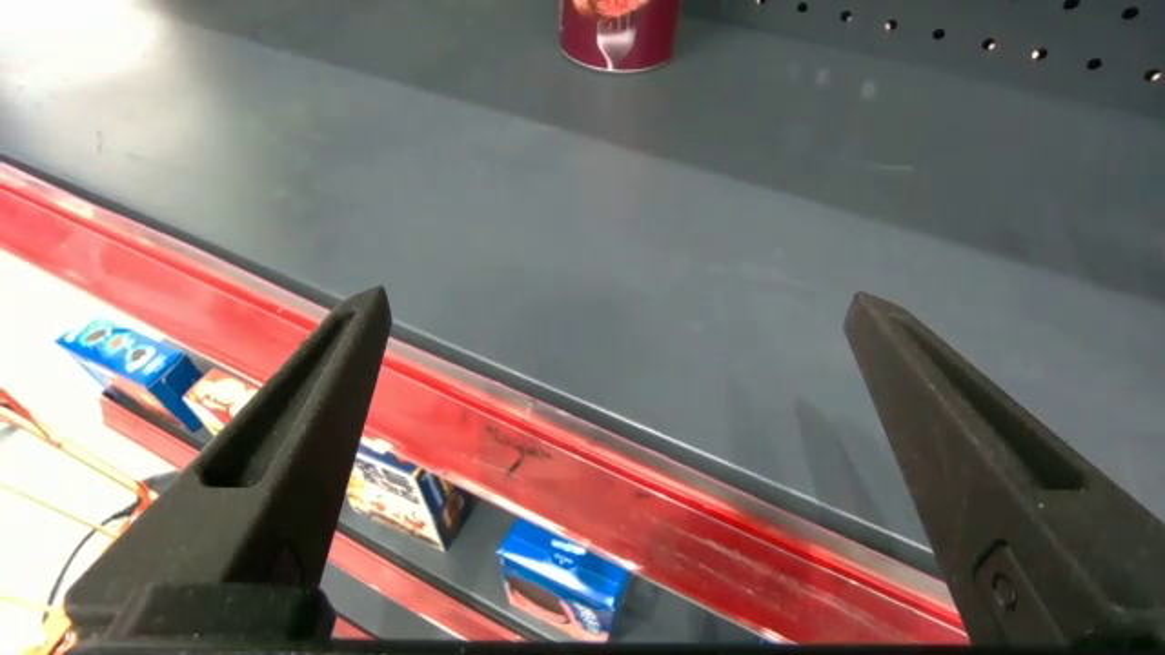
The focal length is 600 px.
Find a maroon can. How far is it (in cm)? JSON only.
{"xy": [616, 33], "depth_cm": 34.3}
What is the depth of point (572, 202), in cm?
26.9
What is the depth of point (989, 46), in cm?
35.7
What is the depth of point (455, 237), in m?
0.253
